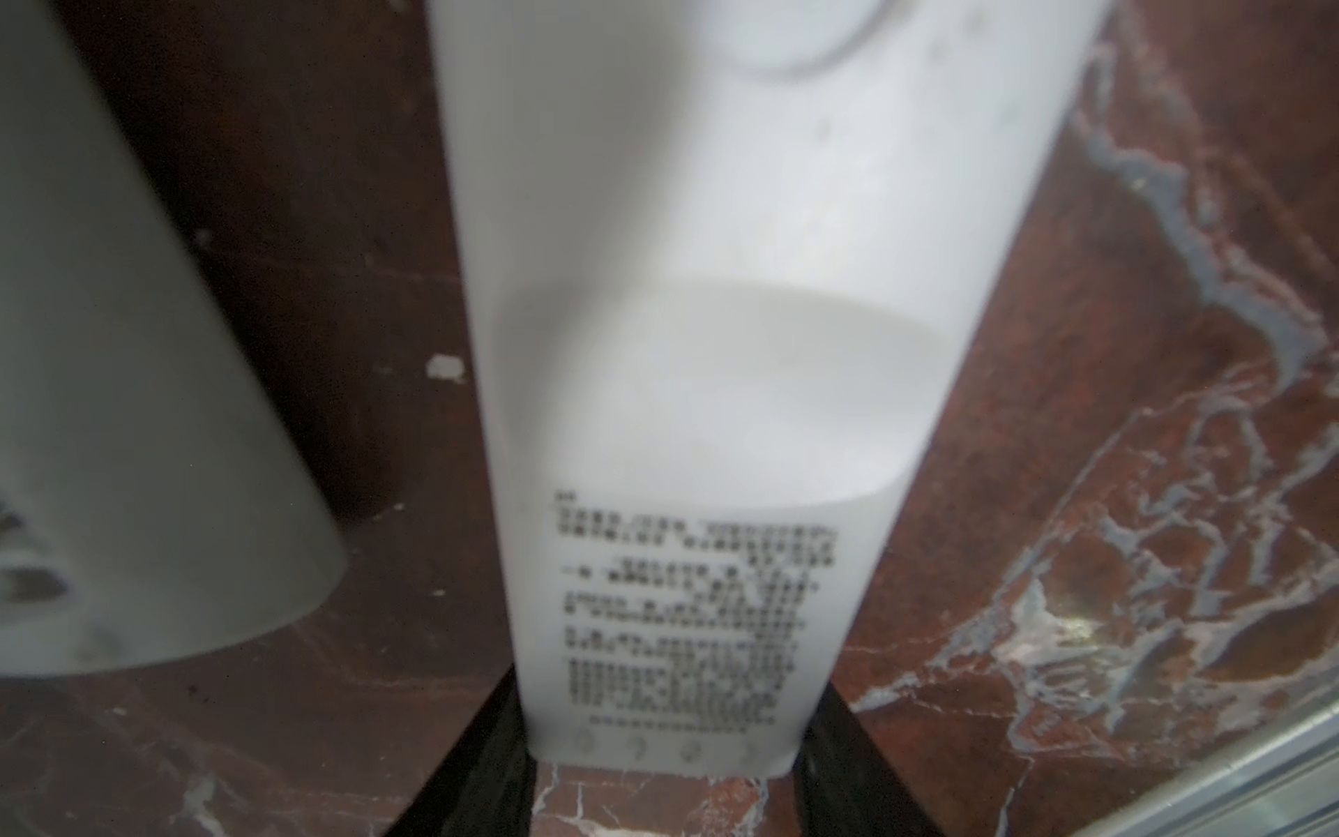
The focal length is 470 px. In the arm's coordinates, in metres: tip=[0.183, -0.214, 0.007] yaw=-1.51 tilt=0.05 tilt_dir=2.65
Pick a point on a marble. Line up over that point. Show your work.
Marble: at (1099, 614)
Going straight down, the gripper lands at: (662, 674)
Error right in the image ≈ 0.080 m
Error up in the image ≈ 0.018 m
Image right, in the arm's axes = (cos(yaw), sin(yaw)) = (cos(-1.51), sin(-1.51)) = (0.061, -0.998)
Image up, in the arm's axes = (-sin(yaw), cos(yaw)) = (0.998, 0.061)
Move = error right × image right + error up × image up = 0.080 × (0.061, -0.998) + 0.018 × (0.998, 0.061) = (0.023, -0.079) m
Goal = tip + move = (0.183, -0.214) + (0.023, -0.079) = (0.206, -0.293) m
Distance to move = √(0.023² + (-0.079)²) = 0.082 m
Already lined up (within 0.02 m)? 0.082 ≥ 0.02, so no
